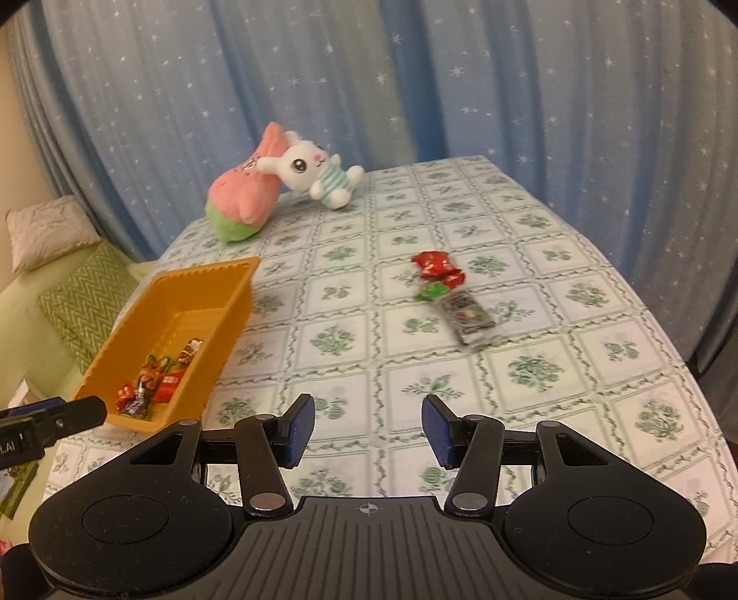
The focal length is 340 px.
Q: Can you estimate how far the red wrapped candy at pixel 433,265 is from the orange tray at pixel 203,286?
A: 334 millimeters
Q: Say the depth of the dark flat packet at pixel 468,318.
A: 338 millimeters
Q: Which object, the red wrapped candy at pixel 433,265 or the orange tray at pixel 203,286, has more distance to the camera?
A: the orange tray
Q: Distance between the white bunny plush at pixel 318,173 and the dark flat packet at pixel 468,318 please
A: 428 millimeters
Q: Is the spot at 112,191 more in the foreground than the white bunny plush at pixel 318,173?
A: no
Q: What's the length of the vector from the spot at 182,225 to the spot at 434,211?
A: 1064 millimeters
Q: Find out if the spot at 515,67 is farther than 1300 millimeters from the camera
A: no
